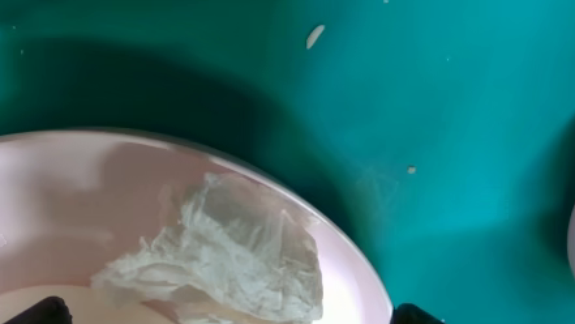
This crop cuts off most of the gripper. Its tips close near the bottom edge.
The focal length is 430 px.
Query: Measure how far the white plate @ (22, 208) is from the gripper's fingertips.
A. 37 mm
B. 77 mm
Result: B
